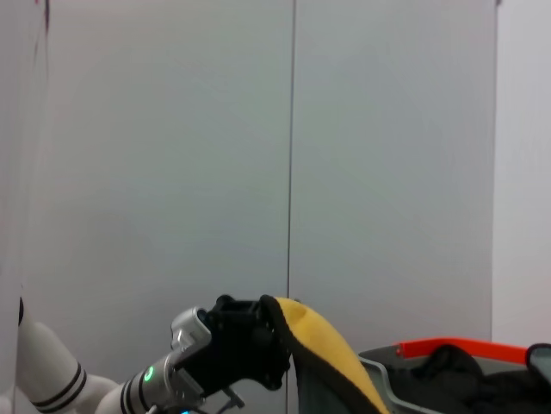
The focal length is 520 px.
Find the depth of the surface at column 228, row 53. 81.4 cm.
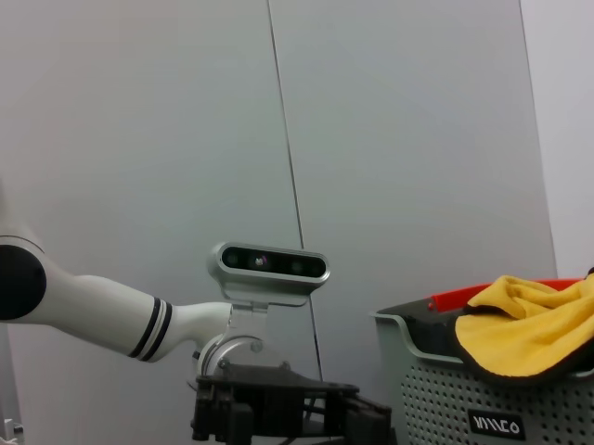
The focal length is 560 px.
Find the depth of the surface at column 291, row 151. 79.3 cm.
